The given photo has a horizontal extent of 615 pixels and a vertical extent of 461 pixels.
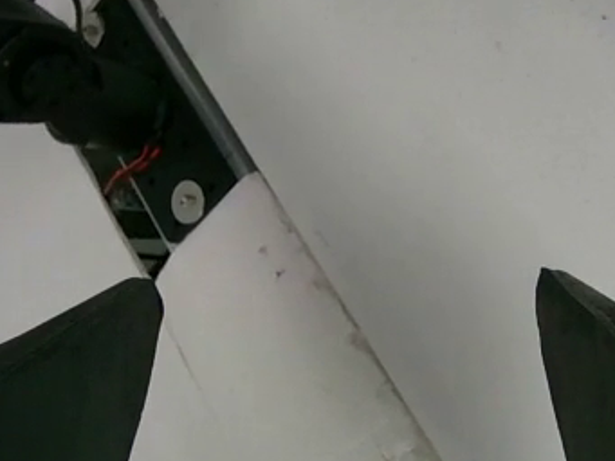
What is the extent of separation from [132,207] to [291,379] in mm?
185

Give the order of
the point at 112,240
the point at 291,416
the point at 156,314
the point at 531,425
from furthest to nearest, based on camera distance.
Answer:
1. the point at 112,240
2. the point at 291,416
3. the point at 531,425
4. the point at 156,314

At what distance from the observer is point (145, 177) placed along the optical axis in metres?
0.52

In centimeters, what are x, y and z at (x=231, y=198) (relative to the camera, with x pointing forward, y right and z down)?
(47.8, -4.9, -2.1)

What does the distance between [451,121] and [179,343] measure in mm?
246

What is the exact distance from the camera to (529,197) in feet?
1.19

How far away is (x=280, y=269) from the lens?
455mm

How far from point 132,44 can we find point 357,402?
30.8cm

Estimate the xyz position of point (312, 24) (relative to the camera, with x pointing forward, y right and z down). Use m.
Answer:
(0.443, 0.004, -0.130)

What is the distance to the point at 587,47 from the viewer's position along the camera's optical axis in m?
0.34

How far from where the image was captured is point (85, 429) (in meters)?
0.12

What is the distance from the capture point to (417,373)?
40.0cm

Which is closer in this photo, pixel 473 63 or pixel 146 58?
pixel 473 63

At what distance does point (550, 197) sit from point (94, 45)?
14.65 inches

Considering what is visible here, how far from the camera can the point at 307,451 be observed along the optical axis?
44.0 centimetres

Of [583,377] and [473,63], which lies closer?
[583,377]

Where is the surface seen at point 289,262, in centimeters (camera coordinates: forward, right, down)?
(45.1, -1.0, 1.9)

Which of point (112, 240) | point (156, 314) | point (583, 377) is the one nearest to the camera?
point (583, 377)

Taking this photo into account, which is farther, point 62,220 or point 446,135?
point 62,220

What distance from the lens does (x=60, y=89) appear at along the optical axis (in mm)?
426

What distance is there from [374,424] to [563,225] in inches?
6.23

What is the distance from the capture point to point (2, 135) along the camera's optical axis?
2.068ft

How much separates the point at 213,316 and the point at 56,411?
383 mm
